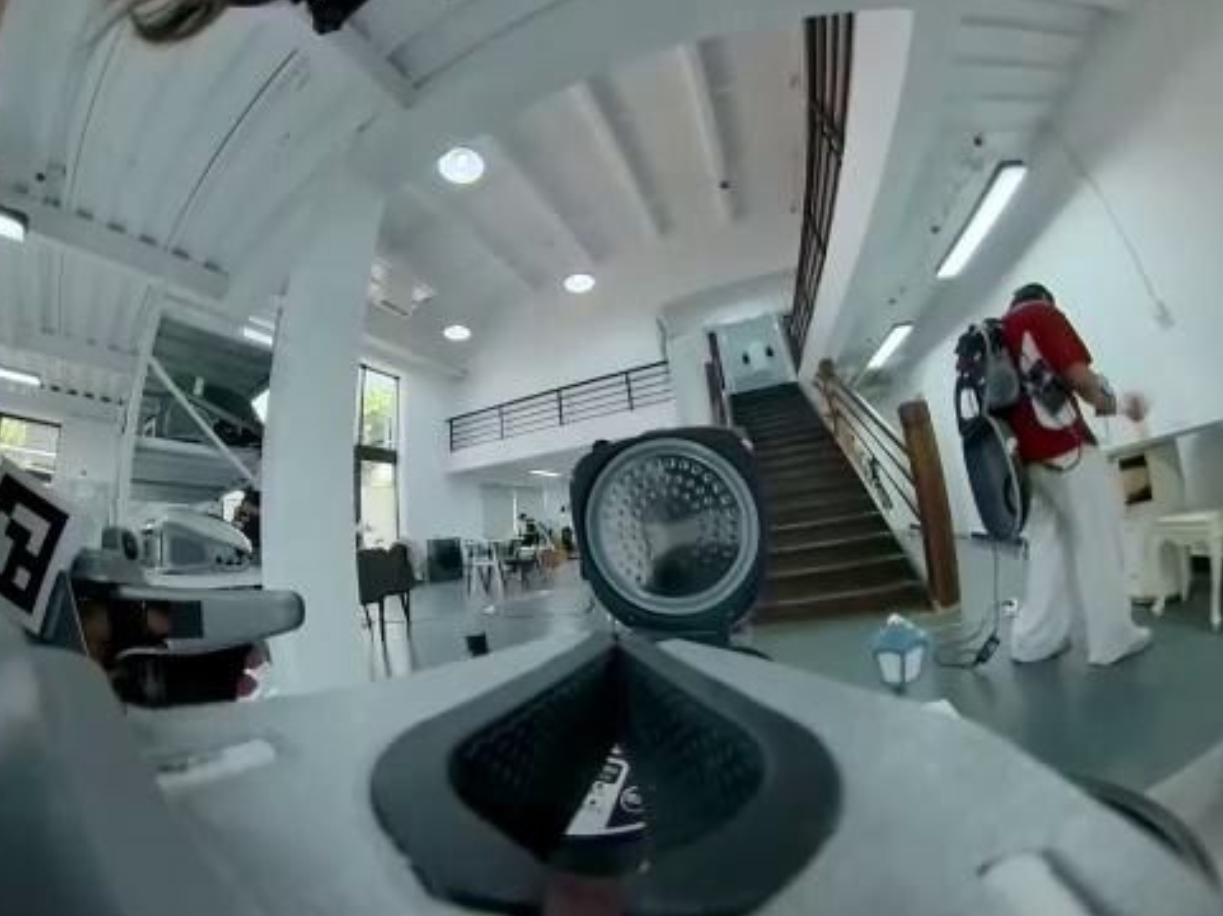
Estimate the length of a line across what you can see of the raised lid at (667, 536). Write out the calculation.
Real span ≈ 25.5 cm
Edge pixels: (575, 536), (764, 536)
Span in the image = 764 − 575 = 189 px
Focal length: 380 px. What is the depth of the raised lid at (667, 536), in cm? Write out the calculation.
Depth = focal length × real span ÷ span in the image = 380 × 25.5 ÷ 189 = 51.3 cm
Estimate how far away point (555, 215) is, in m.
6.023
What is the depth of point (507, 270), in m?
7.002
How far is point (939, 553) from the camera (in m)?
1.871
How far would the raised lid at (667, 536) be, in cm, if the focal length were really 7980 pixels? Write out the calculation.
Depth = focal length × real span ÷ span in the image = 7980 × 25.5 ÷ 189 = 1076.7 cm
